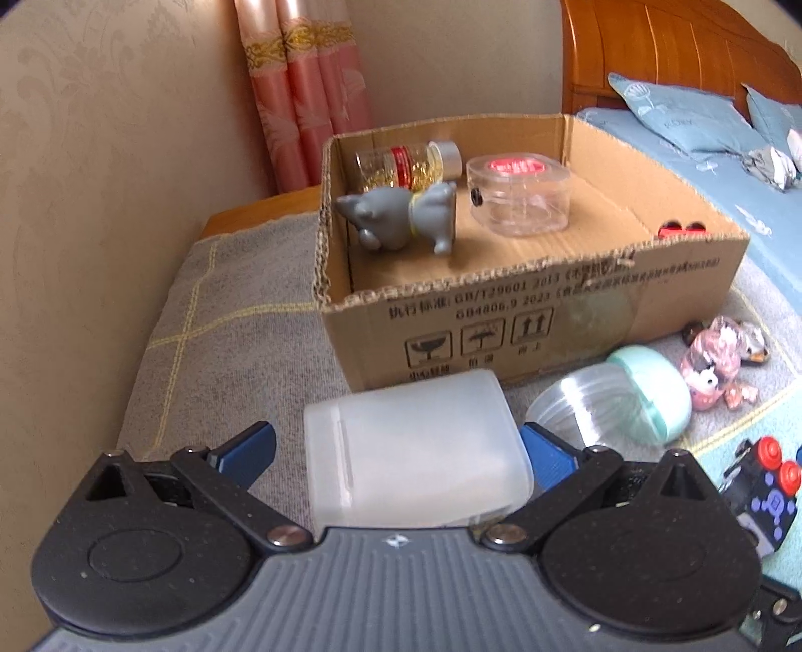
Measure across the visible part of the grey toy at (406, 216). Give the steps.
Real span ≈ 6.9 cm
Edge pixels: (343, 215), (454, 218)
Span in the image = √((454 - 343)² + (218 - 215)²) = 111 px
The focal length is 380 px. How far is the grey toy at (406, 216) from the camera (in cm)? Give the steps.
Distance from the camera = focal length · real span / span in the image = 380 · 6.9 / 111 = 23.6 cm
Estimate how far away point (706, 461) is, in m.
0.141
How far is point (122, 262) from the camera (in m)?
0.246
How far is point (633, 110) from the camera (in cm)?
84.6
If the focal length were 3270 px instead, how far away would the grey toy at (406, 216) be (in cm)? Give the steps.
Distance from the camera = focal length · real span / span in the image = 3270 · 6.9 / 111 = 203.3 cm
